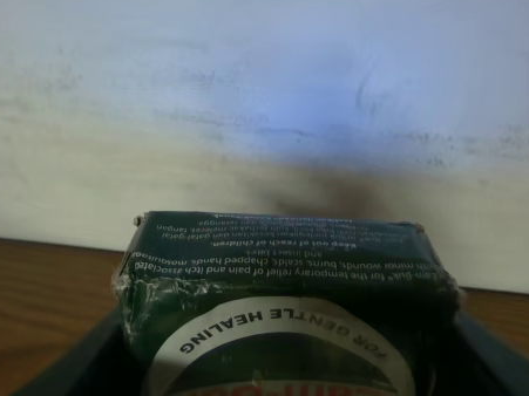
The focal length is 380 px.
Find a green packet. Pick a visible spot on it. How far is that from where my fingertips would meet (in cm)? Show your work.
Where the fingertips would meet: pixel (266, 323), depth ≈ 9.5 cm
Green packet: pixel (279, 306), depth ≈ 6.6 cm
Ahead = object depth - fingertip depth = 6.6 - 9.5 = -2.9 cm
Right of the fingertips ≈ 0.2 cm
Down from the fingertips ≈ -1.3 cm
Straight-line distance = √(ahead² + right² + down²) = √((-2.9)² + 0.2² + (-1.3)²) = 3.2 cm
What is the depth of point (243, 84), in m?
0.167
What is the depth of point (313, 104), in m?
0.171
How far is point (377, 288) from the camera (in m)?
0.067
